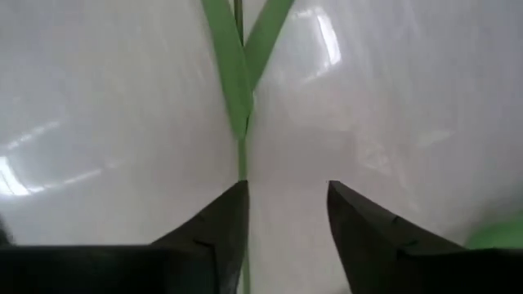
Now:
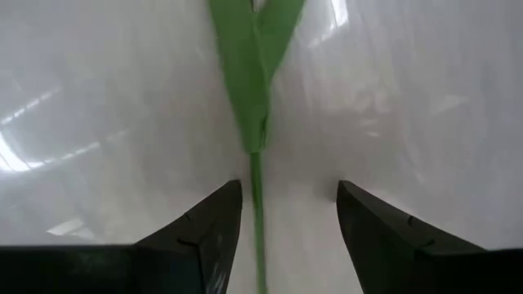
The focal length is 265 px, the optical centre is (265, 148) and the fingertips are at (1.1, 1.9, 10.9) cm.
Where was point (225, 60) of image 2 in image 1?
[221, 85]
